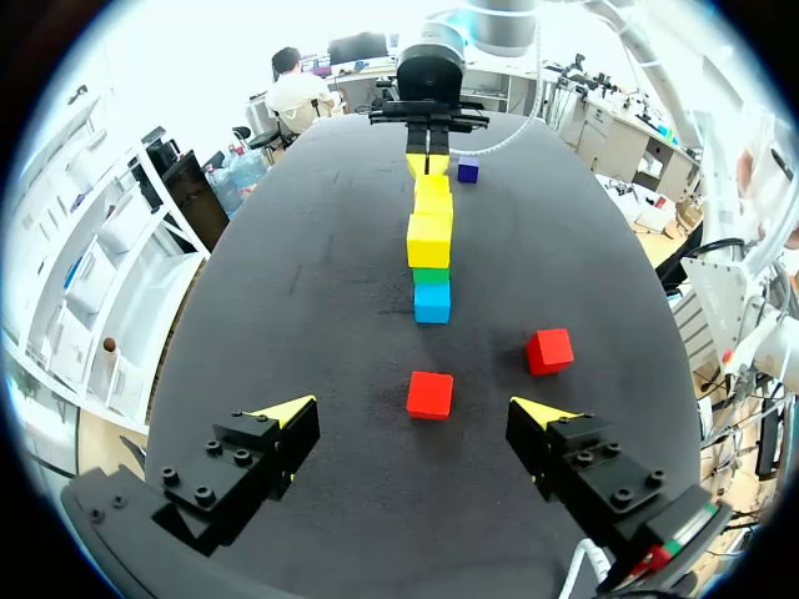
At a constant speed, which of the purple cube at [467, 165] or the yellow cube at [428, 240] would the camera reach later if heading straight for it?
the purple cube

If a robot cleared objects in order of distance from the camera, farthest first, would the yellow cube at [428, 240] be cleared before the purple cube at [467, 165]?
no

